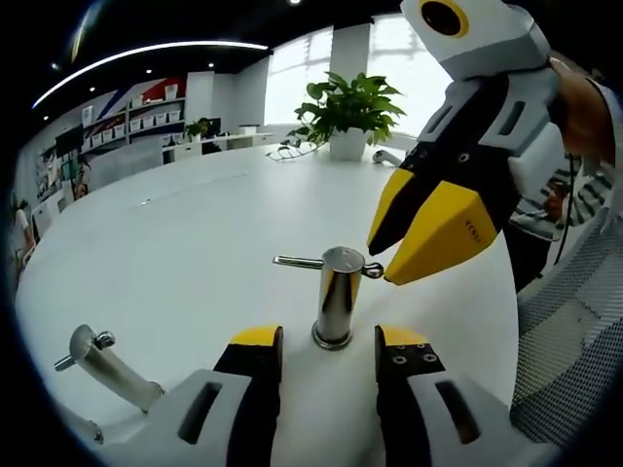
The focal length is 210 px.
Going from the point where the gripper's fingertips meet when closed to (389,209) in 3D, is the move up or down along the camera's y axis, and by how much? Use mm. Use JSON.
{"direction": "up", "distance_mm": 72}

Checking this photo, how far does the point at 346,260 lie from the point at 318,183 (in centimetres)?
36.0

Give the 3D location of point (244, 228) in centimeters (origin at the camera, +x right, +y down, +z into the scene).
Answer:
(-10.0, -1.1, 24.0)

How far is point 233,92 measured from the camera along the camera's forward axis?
13.211ft

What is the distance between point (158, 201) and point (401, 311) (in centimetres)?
44.4

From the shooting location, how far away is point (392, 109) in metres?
0.584

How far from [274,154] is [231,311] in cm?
78.9

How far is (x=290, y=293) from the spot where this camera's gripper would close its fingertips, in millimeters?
53

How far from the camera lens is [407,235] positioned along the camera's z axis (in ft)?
0.252

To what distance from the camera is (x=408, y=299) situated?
15.7cm

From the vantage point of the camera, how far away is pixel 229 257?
0.187 m

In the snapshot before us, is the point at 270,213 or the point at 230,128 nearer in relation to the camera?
the point at 270,213

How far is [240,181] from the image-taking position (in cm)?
41.5

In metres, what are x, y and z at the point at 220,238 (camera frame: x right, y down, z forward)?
(-0.121, 0.002, 0.214)

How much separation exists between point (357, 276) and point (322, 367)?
0.063 m

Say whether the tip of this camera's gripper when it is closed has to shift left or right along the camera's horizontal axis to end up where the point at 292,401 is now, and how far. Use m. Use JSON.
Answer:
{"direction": "left", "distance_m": 0.021}

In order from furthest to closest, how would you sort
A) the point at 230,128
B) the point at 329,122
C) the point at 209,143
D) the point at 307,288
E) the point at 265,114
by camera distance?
the point at 230,128 → the point at 265,114 → the point at 209,143 → the point at 329,122 → the point at 307,288

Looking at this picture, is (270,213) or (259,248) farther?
(270,213)

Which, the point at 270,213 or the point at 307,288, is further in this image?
the point at 270,213

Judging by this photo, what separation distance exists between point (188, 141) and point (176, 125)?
63.66 inches

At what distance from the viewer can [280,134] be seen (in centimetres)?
347.6

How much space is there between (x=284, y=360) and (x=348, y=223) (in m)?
0.197

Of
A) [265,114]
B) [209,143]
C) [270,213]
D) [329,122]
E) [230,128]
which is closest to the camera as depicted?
[270,213]

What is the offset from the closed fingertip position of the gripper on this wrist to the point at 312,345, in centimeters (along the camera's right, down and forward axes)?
(-1.2, 1.0, 0.2)

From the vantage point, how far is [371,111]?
622 mm

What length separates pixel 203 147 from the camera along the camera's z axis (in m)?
3.063

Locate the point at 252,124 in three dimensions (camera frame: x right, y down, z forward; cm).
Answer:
(-165.5, -256.3, 393.1)
